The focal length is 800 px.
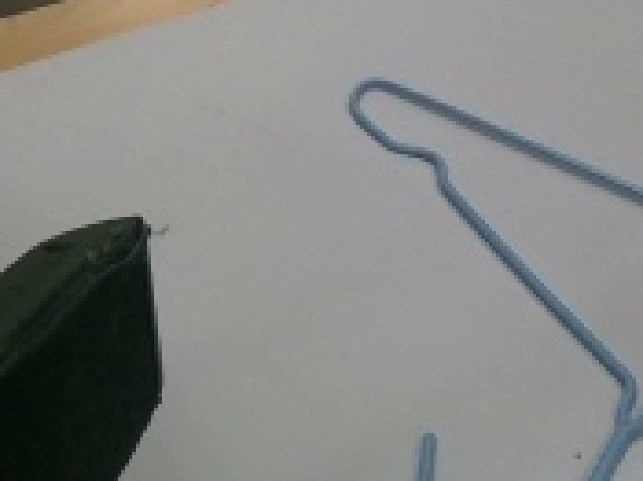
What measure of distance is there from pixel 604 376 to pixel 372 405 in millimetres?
84

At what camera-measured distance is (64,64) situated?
0.43 metres

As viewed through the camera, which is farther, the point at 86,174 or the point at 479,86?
the point at 479,86

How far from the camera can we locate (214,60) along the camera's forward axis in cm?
43.4

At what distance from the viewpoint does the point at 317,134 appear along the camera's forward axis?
0.39 metres

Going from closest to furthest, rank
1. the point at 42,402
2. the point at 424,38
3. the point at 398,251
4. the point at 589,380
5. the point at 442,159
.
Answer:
the point at 42,402, the point at 589,380, the point at 398,251, the point at 442,159, the point at 424,38

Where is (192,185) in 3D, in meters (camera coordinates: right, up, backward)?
(-0.055, 0.025, -0.361)

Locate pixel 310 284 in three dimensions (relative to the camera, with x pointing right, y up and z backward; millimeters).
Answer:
(-3, -17, -316)

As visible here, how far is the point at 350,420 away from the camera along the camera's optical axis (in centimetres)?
27.2

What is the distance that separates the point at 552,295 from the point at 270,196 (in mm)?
129

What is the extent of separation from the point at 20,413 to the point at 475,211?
0.29 meters

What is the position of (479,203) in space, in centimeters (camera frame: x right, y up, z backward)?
(7.0, 1.6, -34.6)

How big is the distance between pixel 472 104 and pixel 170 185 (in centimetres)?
15.4

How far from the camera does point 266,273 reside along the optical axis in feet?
1.05

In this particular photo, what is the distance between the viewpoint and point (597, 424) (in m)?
0.27

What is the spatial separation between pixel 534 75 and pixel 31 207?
25.6 cm

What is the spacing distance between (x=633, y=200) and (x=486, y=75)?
11.4cm

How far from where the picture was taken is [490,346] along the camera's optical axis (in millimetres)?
290

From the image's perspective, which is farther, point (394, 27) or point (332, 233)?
point (394, 27)

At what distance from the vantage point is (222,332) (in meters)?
0.30

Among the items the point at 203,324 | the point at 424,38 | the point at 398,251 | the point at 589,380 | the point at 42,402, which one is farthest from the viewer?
the point at 424,38

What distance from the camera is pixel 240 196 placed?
0.35 metres

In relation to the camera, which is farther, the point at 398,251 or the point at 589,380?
the point at 398,251
